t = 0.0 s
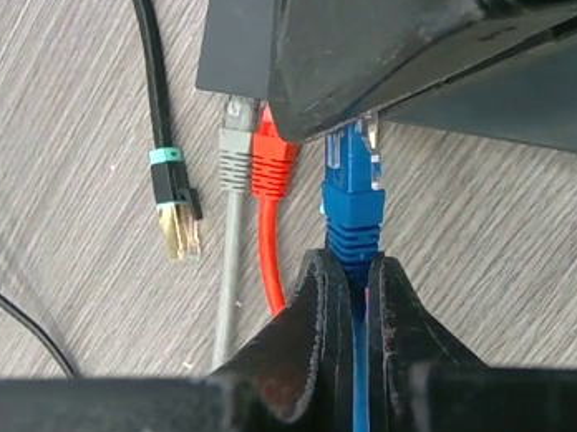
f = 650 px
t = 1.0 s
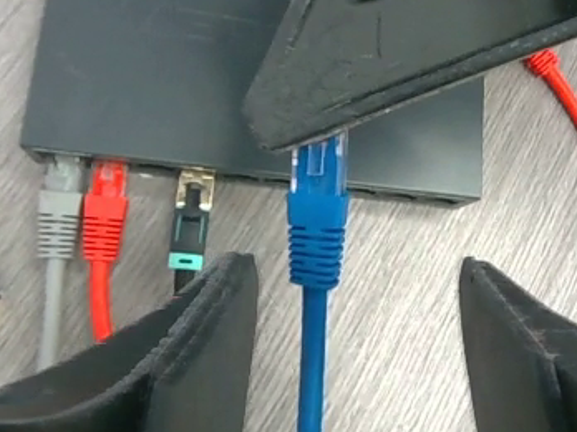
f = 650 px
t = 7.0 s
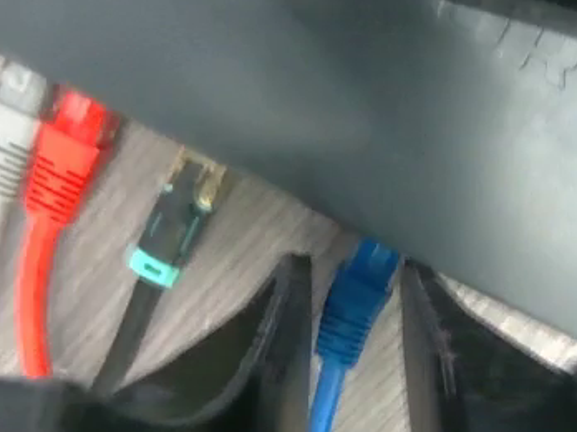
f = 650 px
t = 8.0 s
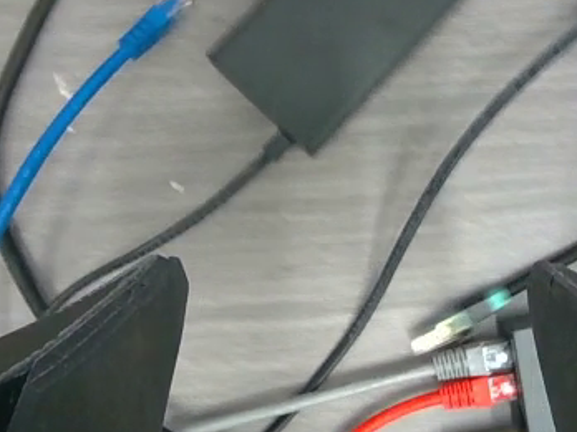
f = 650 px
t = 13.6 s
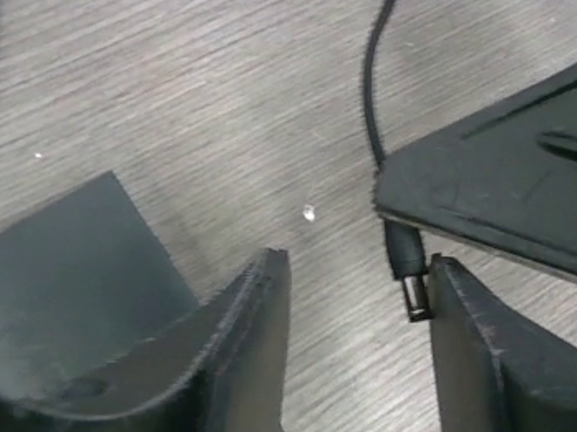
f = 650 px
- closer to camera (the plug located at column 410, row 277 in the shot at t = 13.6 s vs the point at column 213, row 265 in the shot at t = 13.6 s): The plug located at column 410, row 277 in the shot at t = 13.6 s.
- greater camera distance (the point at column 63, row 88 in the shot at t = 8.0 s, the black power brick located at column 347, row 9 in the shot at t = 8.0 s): The point at column 63, row 88 in the shot at t = 8.0 s.
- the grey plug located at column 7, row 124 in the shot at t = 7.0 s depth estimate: 15.6 centimeters.
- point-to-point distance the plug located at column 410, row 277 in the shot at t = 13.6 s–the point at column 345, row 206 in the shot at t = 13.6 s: 10.6 centimeters.
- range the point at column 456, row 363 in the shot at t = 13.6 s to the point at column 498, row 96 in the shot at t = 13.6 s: 18.8 centimeters.
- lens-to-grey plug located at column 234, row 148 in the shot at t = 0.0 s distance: 22.9 centimeters.
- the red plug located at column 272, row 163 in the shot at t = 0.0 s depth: 22.3 centimeters.
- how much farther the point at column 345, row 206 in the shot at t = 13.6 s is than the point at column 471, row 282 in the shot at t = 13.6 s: 13.0 centimeters.
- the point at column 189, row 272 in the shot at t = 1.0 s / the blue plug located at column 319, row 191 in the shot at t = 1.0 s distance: 9.1 centimeters.
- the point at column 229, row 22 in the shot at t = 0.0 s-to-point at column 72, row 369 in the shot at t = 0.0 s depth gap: 7.0 centimeters.
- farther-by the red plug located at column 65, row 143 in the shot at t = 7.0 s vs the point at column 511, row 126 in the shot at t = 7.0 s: 2.8 centimeters.
